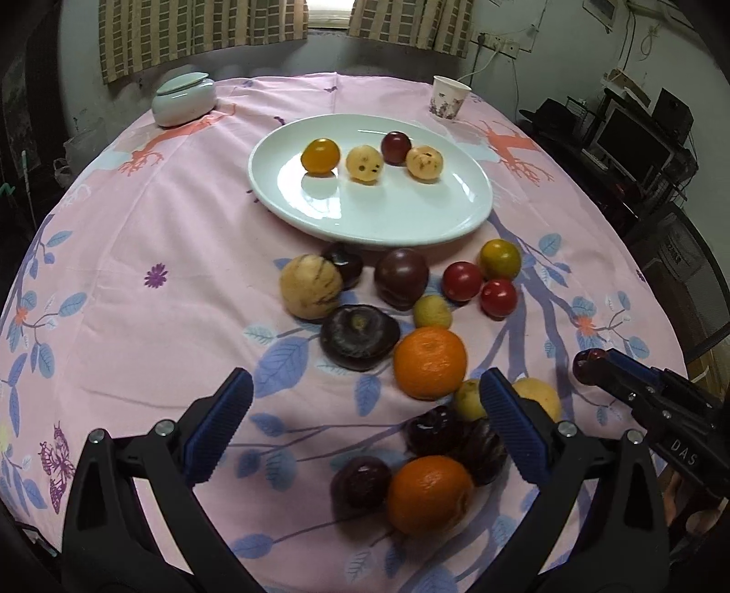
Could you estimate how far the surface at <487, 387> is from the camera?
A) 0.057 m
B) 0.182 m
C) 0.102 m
C
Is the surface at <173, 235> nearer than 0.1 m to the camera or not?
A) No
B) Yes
A
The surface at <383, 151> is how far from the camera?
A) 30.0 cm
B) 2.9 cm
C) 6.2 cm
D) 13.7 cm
A
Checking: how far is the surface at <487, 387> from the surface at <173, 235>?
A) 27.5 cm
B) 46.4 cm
A
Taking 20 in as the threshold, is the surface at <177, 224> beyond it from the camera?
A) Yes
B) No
B
